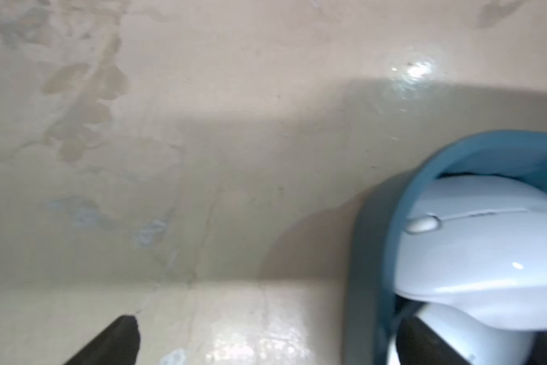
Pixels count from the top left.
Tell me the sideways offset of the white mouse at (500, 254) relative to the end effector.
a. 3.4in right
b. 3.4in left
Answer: a. 3.4in right
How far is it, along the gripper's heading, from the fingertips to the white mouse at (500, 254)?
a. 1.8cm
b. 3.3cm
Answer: a. 1.8cm
